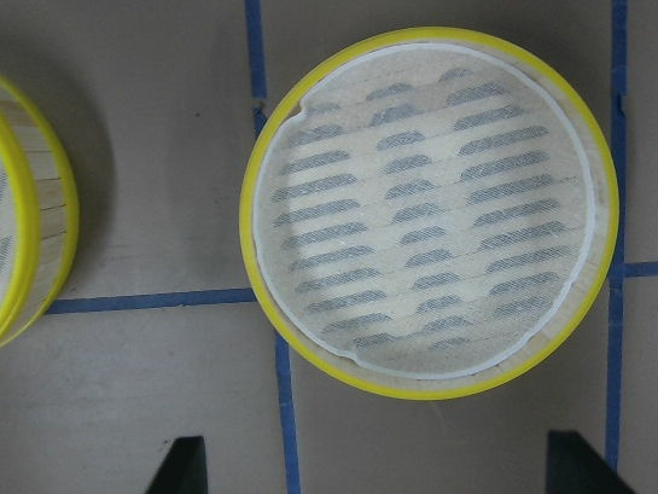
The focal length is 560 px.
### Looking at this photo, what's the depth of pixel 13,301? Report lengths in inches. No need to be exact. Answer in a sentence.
In camera coordinates, pixel 13,301 has a depth of 13 in.

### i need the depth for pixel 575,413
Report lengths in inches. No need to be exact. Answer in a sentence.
The depth of pixel 575,413 is 16 in.

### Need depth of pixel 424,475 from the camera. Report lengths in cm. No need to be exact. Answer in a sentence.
Pixel 424,475 has a depth from the camera of 42 cm.

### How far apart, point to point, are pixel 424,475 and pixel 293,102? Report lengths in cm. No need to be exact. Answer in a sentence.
Pixel 424,475 and pixel 293,102 are 29 cm apart.

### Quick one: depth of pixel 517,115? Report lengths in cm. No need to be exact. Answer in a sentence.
Looking through the camera, pixel 517,115 is about 35 cm away.

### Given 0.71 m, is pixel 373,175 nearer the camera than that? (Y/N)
Y.

